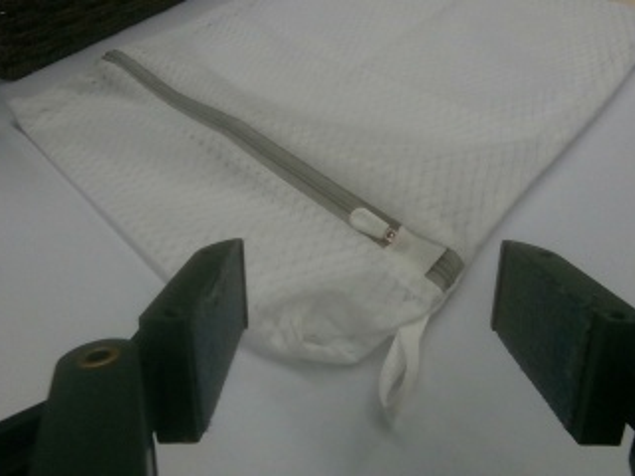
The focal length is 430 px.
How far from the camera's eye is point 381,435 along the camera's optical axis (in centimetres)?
14.9

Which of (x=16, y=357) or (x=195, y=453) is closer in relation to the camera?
(x=195, y=453)

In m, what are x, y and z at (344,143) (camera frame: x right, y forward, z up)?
(0.015, 0.237, 0.052)

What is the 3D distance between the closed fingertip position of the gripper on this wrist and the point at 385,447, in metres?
0.074

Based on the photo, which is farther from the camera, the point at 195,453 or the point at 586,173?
the point at 586,173

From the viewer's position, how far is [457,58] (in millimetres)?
279

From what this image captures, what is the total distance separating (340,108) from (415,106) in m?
0.045

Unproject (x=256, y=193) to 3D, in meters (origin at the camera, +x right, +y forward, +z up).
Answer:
(-0.030, 0.220, 0.023)

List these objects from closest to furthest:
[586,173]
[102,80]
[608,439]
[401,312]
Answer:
[608,439] < [401,312] < [586,173] < [102,80]

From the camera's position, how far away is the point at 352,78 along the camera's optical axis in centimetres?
27.4

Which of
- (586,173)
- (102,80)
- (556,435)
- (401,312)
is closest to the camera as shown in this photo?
(556,435)

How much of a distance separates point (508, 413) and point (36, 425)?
0.473ft

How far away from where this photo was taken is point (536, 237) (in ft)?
0.634

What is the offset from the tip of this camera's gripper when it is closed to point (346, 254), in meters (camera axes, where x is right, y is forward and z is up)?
(0.001, 0.081, -0.001)

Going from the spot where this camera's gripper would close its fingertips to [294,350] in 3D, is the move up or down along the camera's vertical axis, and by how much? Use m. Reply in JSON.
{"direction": "down", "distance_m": 0.037}

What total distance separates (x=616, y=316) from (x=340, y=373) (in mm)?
110

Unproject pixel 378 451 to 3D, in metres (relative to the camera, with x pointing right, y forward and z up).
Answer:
(0.021, 0.145, -0.072)

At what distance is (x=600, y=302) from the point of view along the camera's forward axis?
0.069 meters

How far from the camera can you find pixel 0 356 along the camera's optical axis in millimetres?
176

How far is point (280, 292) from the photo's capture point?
18.4cm

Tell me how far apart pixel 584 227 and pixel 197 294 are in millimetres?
187

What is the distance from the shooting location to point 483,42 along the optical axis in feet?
0.944

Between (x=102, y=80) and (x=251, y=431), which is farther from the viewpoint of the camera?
(x=102, y=80)

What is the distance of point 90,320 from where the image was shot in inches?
7.20

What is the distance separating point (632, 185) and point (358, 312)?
0.501ft

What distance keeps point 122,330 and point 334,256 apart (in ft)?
0.307

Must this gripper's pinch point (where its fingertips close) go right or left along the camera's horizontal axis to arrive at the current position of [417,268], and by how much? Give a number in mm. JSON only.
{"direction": "right", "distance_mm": 31}
